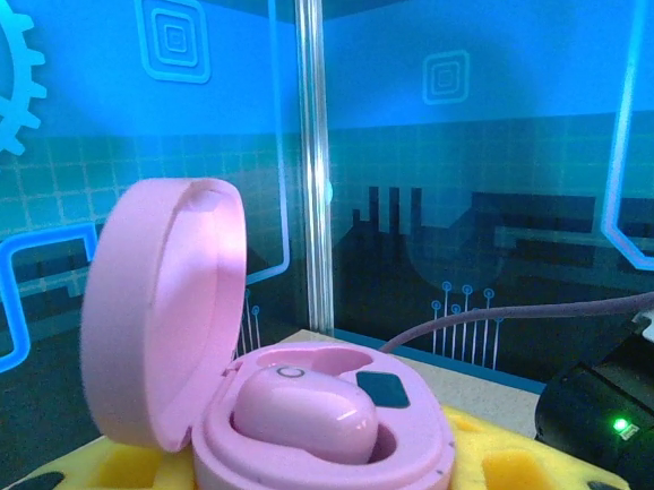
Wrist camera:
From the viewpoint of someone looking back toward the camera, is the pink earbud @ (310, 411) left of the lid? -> yes
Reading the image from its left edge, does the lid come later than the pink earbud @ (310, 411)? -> no
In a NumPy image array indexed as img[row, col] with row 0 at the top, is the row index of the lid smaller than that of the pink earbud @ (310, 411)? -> yes
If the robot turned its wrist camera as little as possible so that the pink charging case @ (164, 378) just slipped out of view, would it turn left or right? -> right
